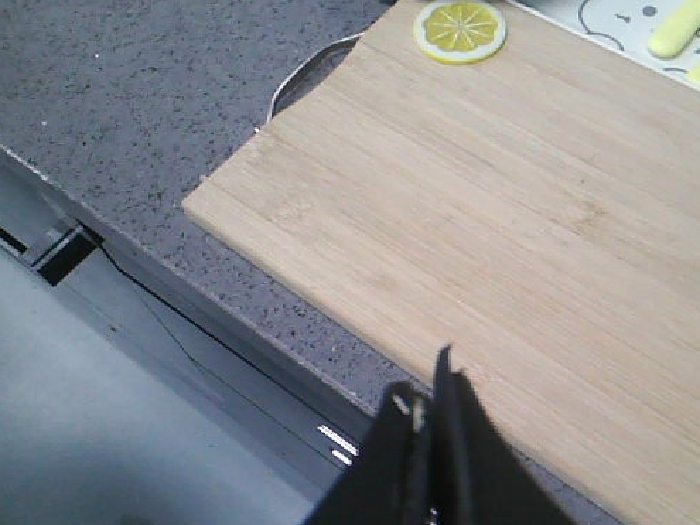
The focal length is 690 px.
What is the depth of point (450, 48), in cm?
43.3
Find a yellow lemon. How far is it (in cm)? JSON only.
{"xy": [457, 29], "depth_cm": 44.2}
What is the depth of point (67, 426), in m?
1.180
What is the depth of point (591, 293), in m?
0.350
